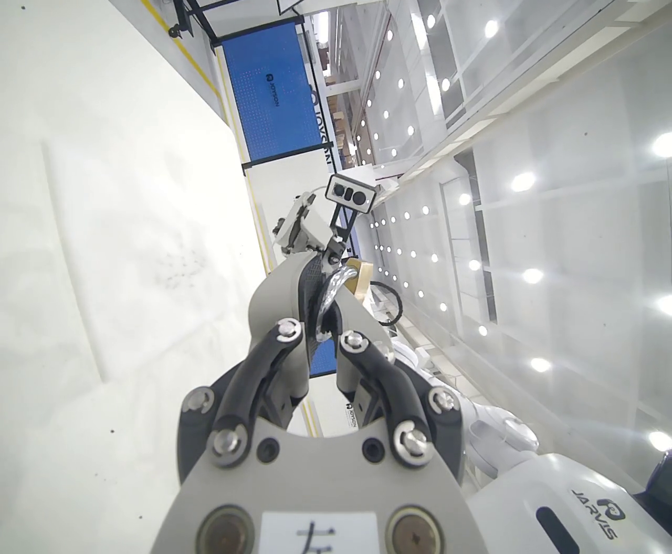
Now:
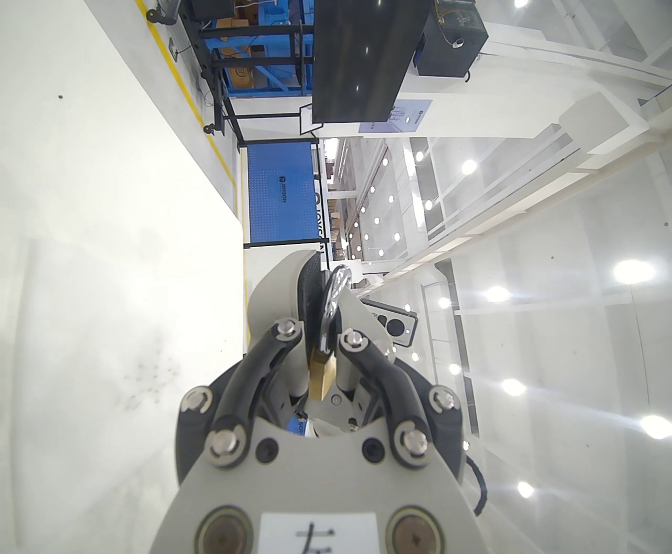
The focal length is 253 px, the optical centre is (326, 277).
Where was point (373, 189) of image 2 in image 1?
[378, 74]
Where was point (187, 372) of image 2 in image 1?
[212, 265]
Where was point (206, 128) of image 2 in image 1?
[171, 31]
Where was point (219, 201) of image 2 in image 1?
[201, 102]
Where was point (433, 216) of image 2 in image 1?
[451, 98]
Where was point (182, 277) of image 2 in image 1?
[185, 181]
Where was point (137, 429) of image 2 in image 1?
[181, 304]
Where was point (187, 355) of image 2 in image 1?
[209, 252]
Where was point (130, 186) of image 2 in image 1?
[109, 87]
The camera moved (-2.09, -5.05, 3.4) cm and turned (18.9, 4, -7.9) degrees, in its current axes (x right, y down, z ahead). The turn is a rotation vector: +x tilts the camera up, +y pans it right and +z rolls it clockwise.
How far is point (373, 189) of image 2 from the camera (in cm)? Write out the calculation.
Match in image 1: (378, 74)
Lens distortion: too large to triangulate
Depth by eye ≈ 870.4 cm
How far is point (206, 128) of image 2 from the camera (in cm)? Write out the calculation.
Match in image 1: (171, 31)
Lens distortion: too large to triangulate
Depth by eye ≈ 218.4 cm
